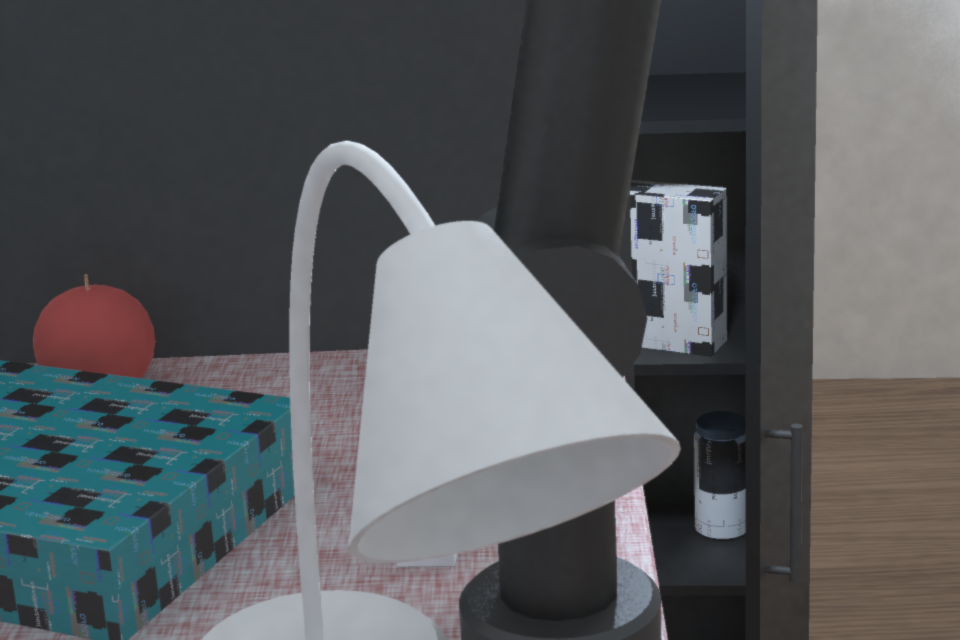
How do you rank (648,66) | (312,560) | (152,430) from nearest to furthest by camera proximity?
(648,66) → (312,560) → (152,430)

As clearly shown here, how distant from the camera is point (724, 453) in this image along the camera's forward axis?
7.463 feet

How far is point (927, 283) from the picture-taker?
3.50 meters

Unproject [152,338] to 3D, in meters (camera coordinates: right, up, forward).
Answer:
(-0.217, -0.012, 1.219)

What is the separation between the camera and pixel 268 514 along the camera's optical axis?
3.417 ft

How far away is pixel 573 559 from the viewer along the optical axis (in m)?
0.84

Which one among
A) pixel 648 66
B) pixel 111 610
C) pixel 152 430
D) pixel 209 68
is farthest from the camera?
pixel 209 68

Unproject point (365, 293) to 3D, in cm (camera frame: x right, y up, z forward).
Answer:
(-7.9, 1.8, 127.2)

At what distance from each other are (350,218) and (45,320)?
0.21m

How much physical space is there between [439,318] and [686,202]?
154.0 centimetres

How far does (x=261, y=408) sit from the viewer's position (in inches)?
41.59

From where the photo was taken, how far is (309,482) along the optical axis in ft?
2.72

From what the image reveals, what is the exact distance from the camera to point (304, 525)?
0.84 m

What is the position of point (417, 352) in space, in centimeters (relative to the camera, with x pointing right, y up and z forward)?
(-1.9, -1.0, 56.7)

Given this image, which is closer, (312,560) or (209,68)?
(312,560)

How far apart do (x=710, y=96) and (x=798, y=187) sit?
0.856ft

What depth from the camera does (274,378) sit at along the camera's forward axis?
1244 mm

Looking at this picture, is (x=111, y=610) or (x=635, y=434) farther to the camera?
(x=111, y=610)

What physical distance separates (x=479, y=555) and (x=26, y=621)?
0.24 m

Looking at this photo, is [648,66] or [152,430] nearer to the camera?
[648,66]

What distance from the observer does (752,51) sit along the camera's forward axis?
1.61 m

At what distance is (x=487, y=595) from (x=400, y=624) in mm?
46

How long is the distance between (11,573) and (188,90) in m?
0.41
